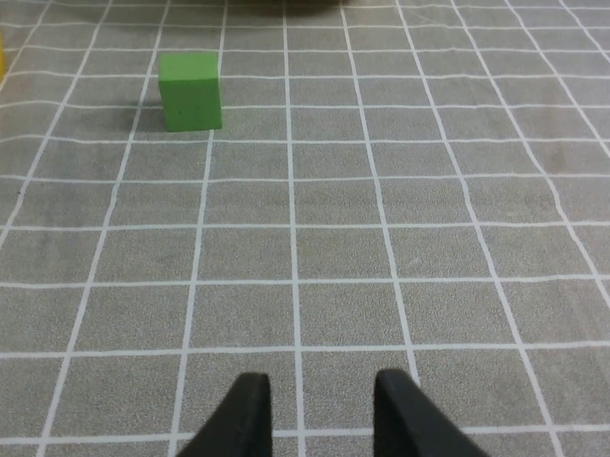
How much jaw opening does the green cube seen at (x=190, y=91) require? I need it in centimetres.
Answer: 3.6
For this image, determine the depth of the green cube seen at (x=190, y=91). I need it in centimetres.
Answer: 37.3
